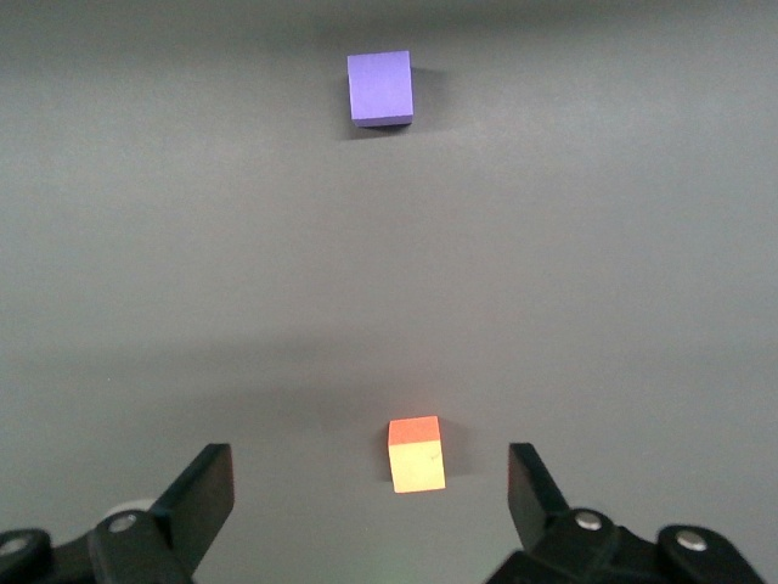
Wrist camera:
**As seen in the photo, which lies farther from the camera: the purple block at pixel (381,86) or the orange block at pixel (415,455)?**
orange block

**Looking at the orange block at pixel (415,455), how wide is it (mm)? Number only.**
62

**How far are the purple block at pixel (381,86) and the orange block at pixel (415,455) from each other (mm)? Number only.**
402

